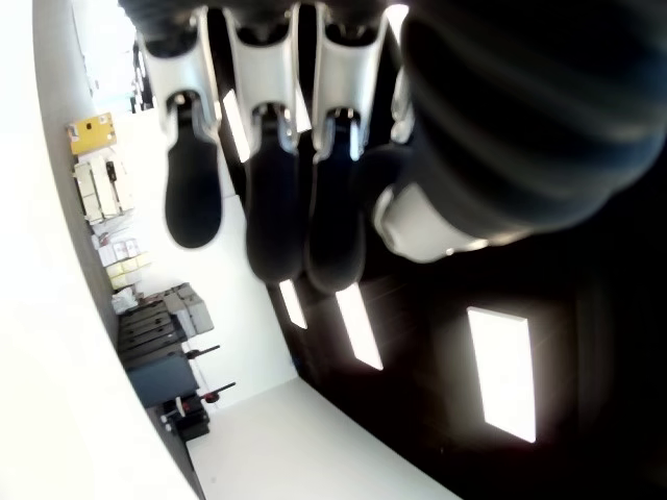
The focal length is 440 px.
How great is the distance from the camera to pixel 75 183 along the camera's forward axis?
469.7 cm

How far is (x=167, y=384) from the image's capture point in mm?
4029

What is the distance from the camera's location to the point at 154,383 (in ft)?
12.976
